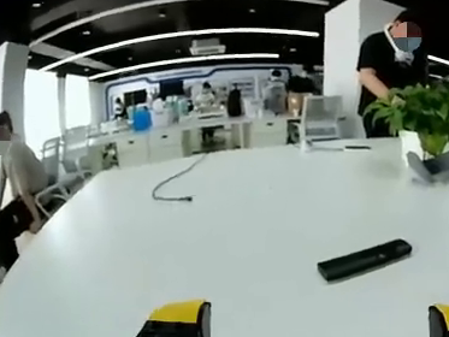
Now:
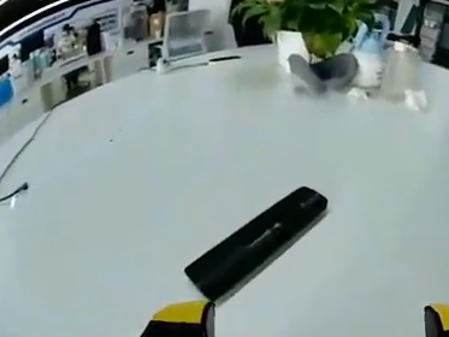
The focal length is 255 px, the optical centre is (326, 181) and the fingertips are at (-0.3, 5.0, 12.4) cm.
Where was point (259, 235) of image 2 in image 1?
[368, 257]
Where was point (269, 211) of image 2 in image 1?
[377, 247]
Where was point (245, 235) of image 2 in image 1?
[360, 255]
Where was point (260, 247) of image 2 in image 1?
[367, 263]
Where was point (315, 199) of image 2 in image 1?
[406, 247]
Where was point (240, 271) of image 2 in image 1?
[350, 271]
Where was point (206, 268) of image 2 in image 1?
[332, 265]
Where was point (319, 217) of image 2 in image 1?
[406, 257]
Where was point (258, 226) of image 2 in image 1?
[369, 253]
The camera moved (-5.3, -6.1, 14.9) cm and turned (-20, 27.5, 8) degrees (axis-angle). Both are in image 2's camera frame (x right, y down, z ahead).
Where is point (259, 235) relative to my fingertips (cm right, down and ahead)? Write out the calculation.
Match in image 1: (368, 257)
Lens distortion: small
Without the rotation = (368, 257) rotated by (20, -27.5, -8) degrees = (246, 168)
Parallax in y = 168 − 235 = -67 px
Pixels from centre = 168 − 181 = -13 px
Depth = (focal length × move down − pixels from centre × move ahead) ÷ parallax = (255 × (-6.1) − (-13) × 14.9) ÷ (-67) = (-1555.5 − (-193.7)) ÷ (-67) = -1361.8 ÷ (-67) = 20.3 cm
Right of the camera ≈ -5.5 cm
Down from the camera ≈ 4.5 cm
Offset = (right, down, depth) − fingertips = (-5.5, 4.5, 20.3) − (-0.3, 5.0, 12.4) = (-5.2, -0.5, 7.9) cm
Is that point where the fingertips would close? no
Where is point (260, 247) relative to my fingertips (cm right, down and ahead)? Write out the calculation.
Match in image 1: (367, 263)
Lens distortion: small
Without the rotation = (367, 263) rotated by (20, -27.5, -8) degrees = (246, 173)
Parallax in y = 173 − 247 = -74 px
Pixels from centre = 173 − 181 = -8 px
Depth = (focal length × move down − pixels from centre × move ahead) ÷ parallax = (255 × (-6.1) − (-8) × 14.9) ÷ (-74) = (-1555.5 − (-119.2)) ÷ (-74) = -1436.3 ÷ (-74) = 19.4 cm
Right of the camera ≈ -5.2 cm
Down from the camera ≈ 5.3 cm
Offset = (right, down, depth) − fingertips = (-5.2, 5.3, 19.4) − (-0.3, 5.0, 12.4) = (-4.9, 0.3, 7.0) cm
Is that point where the fingertips would close? no
